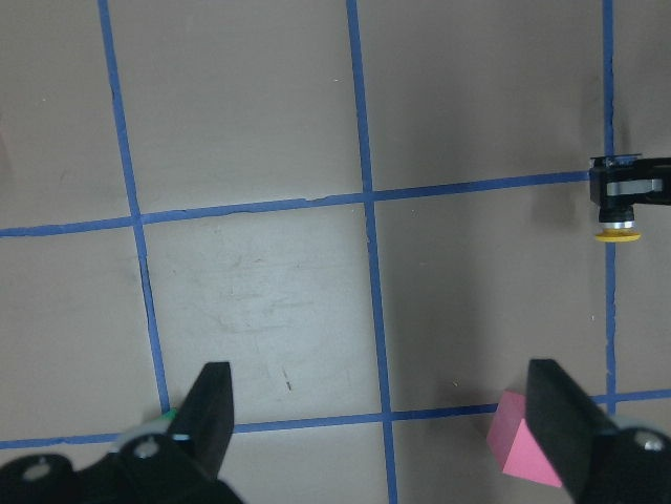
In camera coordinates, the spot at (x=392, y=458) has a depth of 0.515 meters.
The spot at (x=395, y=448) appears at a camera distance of 0.514 meters.
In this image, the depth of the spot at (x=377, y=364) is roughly 0.507 meters.
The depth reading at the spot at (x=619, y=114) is 0.477 meters.
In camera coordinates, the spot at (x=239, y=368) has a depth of 0.511 meters.
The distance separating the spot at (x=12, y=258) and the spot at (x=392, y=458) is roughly 0.449 meters.
